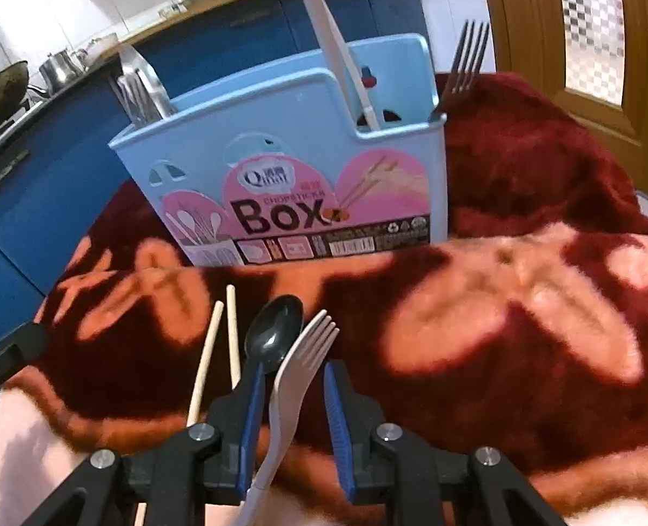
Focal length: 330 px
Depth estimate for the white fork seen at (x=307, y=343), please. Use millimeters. 128 millimeters
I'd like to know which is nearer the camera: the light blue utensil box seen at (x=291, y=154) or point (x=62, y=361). The light blue utensil box seen at (x=291, y=154)
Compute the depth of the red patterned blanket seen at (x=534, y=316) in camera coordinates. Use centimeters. 13.7 centimeters
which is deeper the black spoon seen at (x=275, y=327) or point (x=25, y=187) Point (x=25, y=187)
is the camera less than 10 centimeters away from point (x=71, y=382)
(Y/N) N
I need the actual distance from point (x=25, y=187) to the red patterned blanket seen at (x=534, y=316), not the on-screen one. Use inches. 28.8 inches
